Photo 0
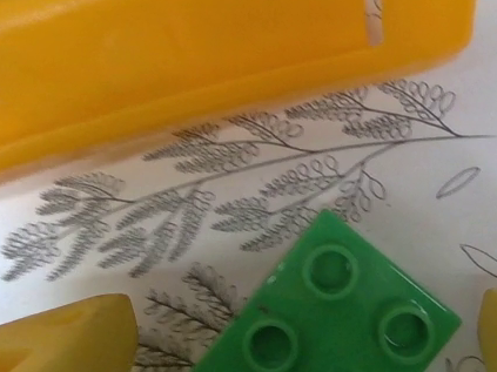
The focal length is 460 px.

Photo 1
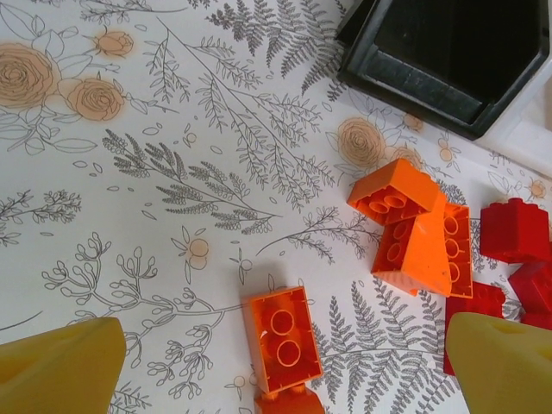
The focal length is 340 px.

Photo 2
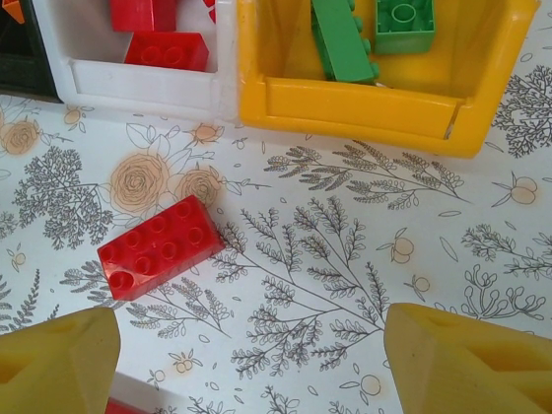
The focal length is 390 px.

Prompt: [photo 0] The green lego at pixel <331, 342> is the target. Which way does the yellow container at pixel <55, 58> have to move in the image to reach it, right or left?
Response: Right.

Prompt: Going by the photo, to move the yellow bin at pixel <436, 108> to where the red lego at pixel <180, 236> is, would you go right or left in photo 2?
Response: Left.

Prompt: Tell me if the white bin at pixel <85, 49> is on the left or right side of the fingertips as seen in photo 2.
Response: Left.

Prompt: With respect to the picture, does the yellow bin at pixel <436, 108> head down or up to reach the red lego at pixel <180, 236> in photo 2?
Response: Down.

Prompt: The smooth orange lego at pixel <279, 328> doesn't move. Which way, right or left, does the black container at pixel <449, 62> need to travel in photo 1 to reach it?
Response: Left.

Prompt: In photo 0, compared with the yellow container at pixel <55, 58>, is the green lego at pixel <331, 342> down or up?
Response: Down.

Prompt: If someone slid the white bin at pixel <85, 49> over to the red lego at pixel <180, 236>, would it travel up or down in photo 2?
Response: Down.

